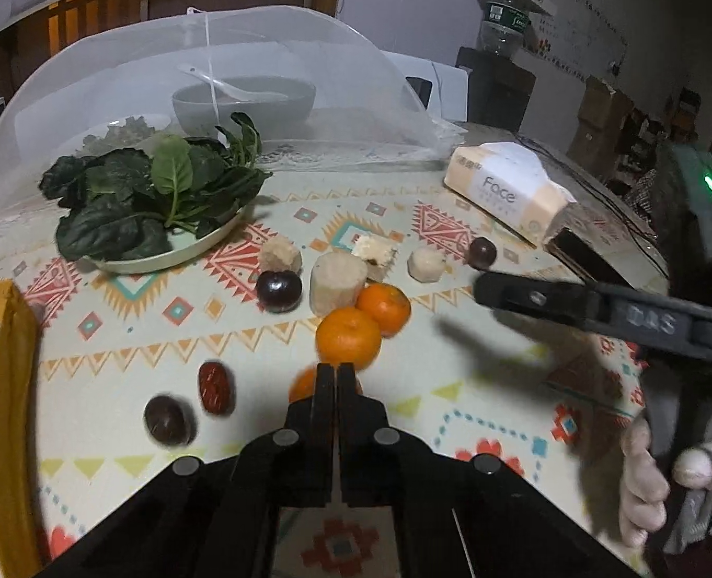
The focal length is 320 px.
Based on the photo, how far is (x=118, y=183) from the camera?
17.8 centimetres

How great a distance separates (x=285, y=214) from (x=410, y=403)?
0.645 feet

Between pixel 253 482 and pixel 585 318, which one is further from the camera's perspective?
pixel 585 318

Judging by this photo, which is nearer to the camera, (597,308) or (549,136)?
(597,308)

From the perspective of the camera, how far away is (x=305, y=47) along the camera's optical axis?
328 millimetres

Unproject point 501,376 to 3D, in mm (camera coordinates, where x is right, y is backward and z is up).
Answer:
(100, -198, -59)

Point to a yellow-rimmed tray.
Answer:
[17, 353]

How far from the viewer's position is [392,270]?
0.829 feet

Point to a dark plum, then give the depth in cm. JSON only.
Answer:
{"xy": [278, 291], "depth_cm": 19.4}

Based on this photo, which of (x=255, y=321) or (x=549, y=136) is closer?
(x=255, y=321)

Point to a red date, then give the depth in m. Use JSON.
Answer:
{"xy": [216, 387], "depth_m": 0.145}

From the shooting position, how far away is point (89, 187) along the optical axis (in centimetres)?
18.6

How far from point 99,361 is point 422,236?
11.06 inches

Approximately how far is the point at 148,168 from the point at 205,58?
25.8 cm

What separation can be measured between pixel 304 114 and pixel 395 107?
117 mm

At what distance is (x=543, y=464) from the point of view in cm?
15.5

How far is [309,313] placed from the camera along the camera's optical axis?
0.211 m

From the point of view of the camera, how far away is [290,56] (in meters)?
0.333

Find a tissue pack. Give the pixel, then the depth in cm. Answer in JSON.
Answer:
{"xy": [508, 191], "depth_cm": 30.8}

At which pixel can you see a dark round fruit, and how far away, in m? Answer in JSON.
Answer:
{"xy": [169, 419], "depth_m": 0.123}

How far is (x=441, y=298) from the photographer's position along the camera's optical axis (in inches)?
9.45

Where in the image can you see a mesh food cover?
(213, 86)

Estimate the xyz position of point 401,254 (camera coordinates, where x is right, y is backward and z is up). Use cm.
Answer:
(3.8, -26.9, 2.9)
